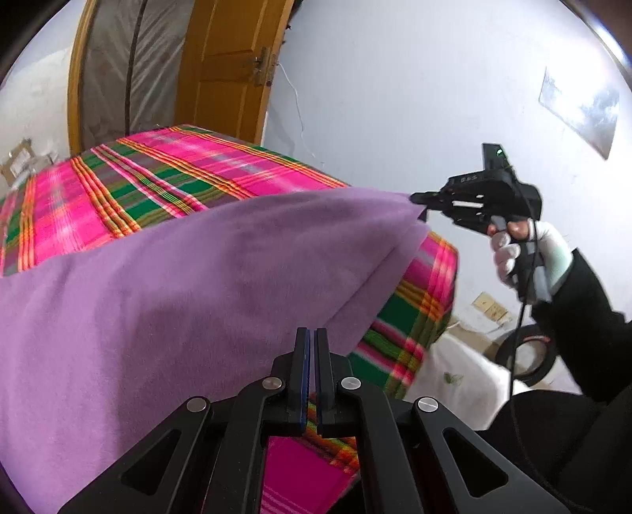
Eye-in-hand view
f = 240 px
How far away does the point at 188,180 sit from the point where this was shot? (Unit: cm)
About 32.1 centimetres from the camera.
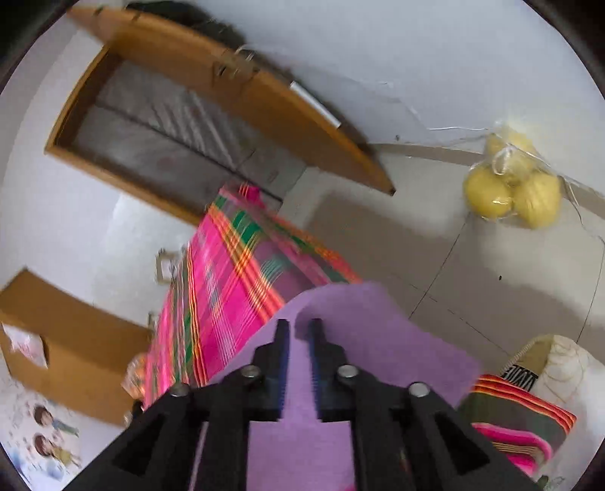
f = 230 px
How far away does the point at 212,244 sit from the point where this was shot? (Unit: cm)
About 41.0 centimetres from the camera.
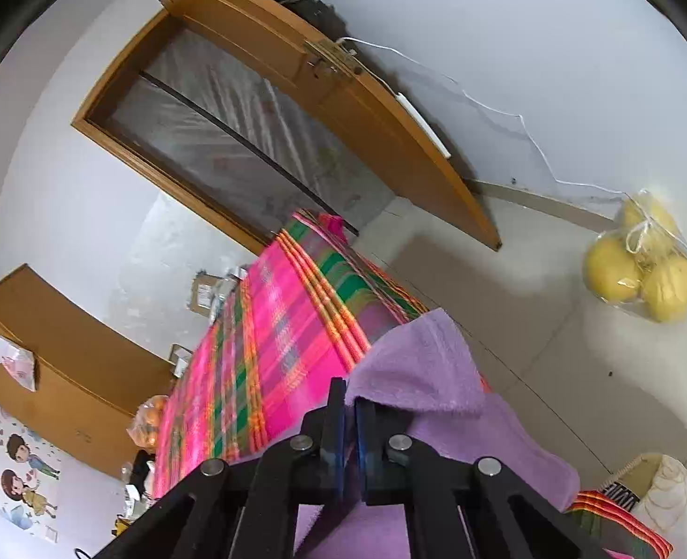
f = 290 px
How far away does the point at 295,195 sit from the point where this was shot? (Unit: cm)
About 177.5 centimetres from the camera.
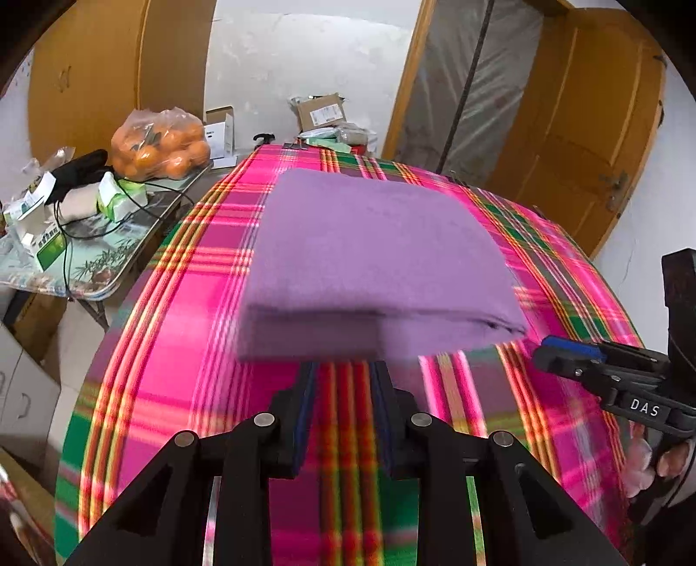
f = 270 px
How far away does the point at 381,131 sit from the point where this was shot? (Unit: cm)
About 113.1 centimetres from the camera.
